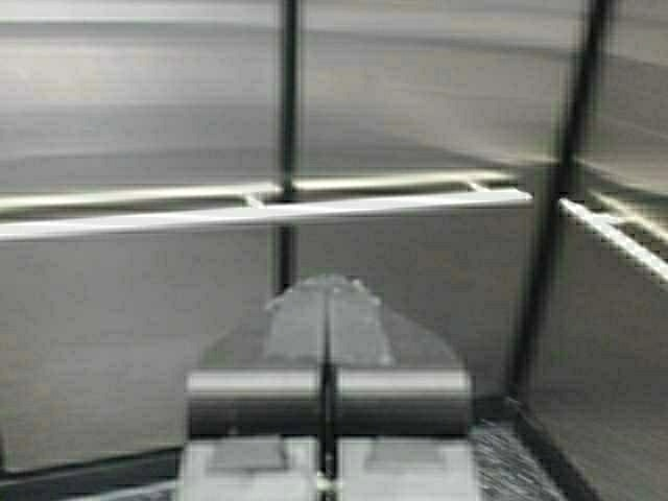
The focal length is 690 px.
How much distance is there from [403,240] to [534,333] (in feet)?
1.140

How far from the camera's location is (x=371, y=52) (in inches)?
39.71

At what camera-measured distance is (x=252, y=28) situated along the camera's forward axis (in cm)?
95.0

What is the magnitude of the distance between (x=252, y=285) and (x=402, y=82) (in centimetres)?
40.2

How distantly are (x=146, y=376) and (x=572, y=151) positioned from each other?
31.64 inches

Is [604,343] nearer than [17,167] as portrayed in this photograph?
No

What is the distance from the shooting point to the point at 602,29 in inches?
40.83

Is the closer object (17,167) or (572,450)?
(17,167)

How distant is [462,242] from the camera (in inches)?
47.91

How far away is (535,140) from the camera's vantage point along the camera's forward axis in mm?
1152

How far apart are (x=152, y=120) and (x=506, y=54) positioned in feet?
1.772

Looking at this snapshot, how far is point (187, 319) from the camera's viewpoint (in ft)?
3.761

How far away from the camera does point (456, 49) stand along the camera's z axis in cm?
104.0

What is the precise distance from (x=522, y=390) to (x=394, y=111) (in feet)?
2.187

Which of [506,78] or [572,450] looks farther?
[572,450]

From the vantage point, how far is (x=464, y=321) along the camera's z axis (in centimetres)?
131.2

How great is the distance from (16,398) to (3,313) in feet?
0.535

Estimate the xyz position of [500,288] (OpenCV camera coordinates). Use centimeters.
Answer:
(30.5, 3.4, 129.3)

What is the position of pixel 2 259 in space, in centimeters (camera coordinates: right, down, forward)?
(-48.8, -1.6, 101.3)

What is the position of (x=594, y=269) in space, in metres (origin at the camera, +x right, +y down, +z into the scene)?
(0.422, -0.001, 1.138)

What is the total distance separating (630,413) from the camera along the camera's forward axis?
3.625 feet
